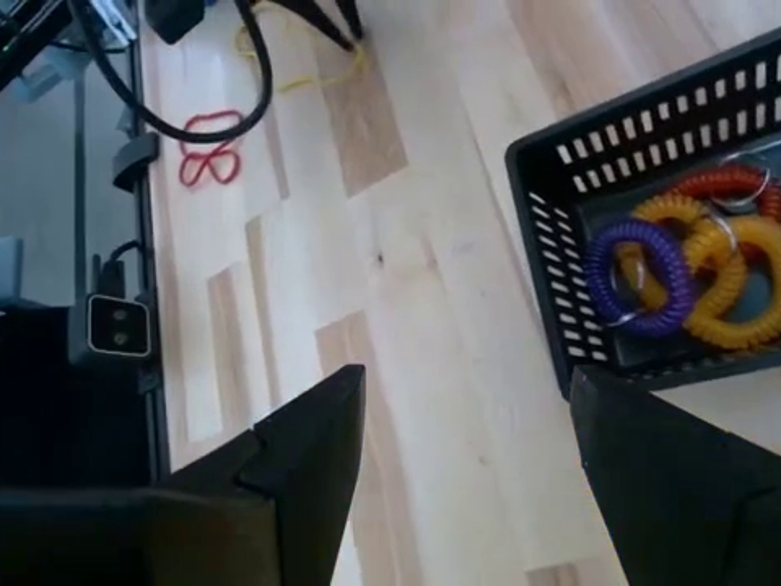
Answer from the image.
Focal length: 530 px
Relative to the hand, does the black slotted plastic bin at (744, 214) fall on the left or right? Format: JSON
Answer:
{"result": "right"}
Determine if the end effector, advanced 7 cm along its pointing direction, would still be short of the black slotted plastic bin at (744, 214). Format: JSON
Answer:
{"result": true}
